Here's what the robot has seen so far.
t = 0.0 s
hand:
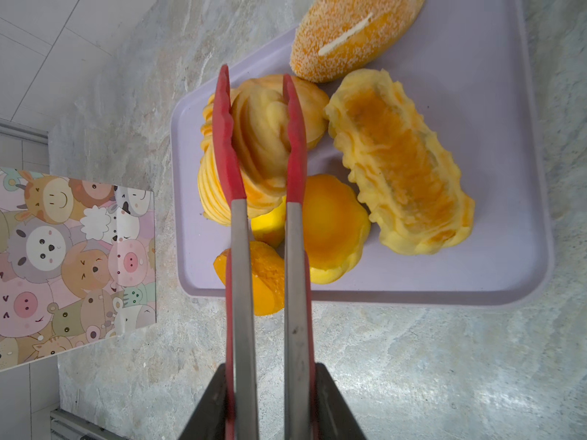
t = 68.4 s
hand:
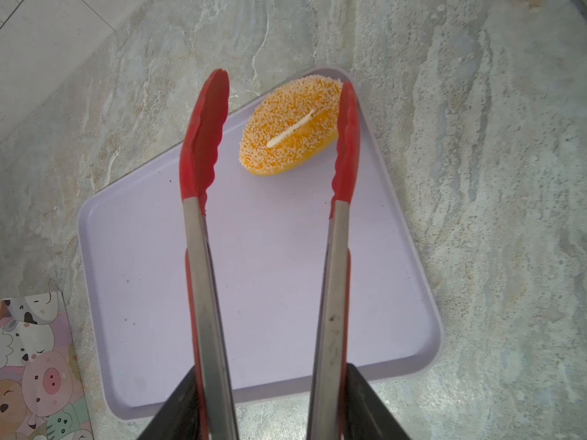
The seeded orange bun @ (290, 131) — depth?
~0.202 metres.

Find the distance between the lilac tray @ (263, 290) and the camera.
~0.246 metres.

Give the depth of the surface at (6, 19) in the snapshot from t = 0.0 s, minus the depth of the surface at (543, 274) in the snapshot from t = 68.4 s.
0.226 metres.

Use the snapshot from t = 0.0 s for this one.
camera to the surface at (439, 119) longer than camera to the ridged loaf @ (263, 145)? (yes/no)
Yes.

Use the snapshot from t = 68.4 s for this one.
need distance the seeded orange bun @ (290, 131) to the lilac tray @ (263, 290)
~0.143 metres.

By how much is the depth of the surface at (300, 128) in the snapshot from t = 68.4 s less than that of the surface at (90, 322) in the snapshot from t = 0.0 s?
0.087 metres.

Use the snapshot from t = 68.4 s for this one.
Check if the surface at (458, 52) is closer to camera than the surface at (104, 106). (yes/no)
Yes.

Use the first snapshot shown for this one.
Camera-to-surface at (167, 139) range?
~0.392 metres.

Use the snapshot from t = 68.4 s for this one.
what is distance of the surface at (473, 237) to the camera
~0.212 metres.

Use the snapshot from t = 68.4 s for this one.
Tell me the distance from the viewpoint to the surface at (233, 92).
~0.286 metres.

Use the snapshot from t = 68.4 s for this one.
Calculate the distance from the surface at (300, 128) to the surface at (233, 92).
~0.133 metres.

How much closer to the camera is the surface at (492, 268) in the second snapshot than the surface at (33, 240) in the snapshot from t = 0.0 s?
0.044 metres.

